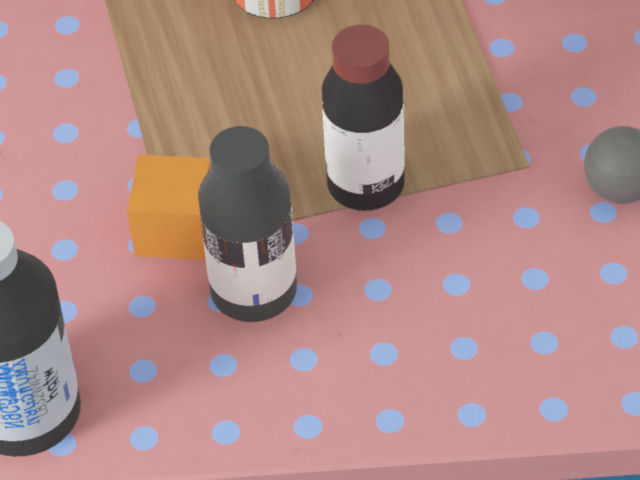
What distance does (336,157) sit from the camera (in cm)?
127.3

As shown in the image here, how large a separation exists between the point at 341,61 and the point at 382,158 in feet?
0.24

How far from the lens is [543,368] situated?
1.23m

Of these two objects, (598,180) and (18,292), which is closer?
(18,292)

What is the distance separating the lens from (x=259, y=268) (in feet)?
4.01

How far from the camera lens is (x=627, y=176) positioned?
1.27 m

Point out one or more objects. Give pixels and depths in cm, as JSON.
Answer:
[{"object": "ball", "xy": [615, 165], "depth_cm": 126.7}]

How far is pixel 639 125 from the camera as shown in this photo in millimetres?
1332

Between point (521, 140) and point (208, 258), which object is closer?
point (208, 258)

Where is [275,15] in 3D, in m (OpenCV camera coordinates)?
(-0.026, -0.132, 1.385)

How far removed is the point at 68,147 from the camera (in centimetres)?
133.9

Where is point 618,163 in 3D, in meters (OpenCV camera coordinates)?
(0.161, -0.041, 1.266)

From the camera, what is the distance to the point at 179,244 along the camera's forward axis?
50.16 inches

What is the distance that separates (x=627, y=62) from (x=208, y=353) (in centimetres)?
31.0

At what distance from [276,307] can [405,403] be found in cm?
9.0

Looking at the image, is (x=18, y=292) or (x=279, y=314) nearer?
(x=18, y=292)

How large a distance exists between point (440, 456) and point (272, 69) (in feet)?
0.93

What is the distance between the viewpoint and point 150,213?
1.25m
